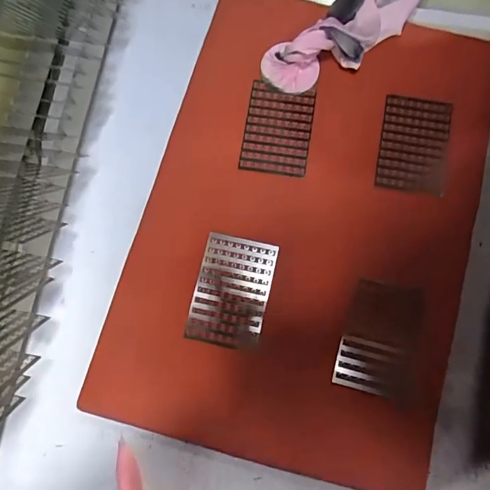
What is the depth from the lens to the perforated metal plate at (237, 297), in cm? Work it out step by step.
Edges: (244, 238), (220, 346)
Real span across the line of sight ≈ 8.8 cm
Span in the image = √((244 - 220)² + (346 - 238)²) = 111 px
Focal length ≈ 430 px
Distance from the camera = focal length × real span / span in the image = 430 × 8.8 / 111 = 34.1 cm
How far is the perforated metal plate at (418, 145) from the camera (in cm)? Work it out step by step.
Edges: (420, 98), (406, 192)
Real span across the line of sight ≈ 8.0 cm
Span in the image = √((420 - 406)² + (192 - 98)²) = 95 px
Distance from the camera = focal length × real span / span in the image = 430 × 8.0 / 95 = 36.2 cm
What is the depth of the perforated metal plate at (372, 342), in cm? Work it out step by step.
Edges: (387, 283), (371, 394)
Real span across the line of sight ≈ 8.8 cm
Span in the image = √((387 - 371)² + (394 - 283)²) = 112 px
Distance from the camera = focal length × real span / span in the image = 430 × 8.8 / 112 = 33.8 cm
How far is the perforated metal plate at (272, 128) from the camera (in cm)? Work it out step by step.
Edges: (263, 80), (249, 171)
Real span across the line of sight ≈ 7.8 cm
Span in the image = √((263 - 249)² + (171 - 80)²) = 92 px
Distance from the camera = focal length × real span / span in the image = 430 × 7.8 / 92 = 36.5 cm
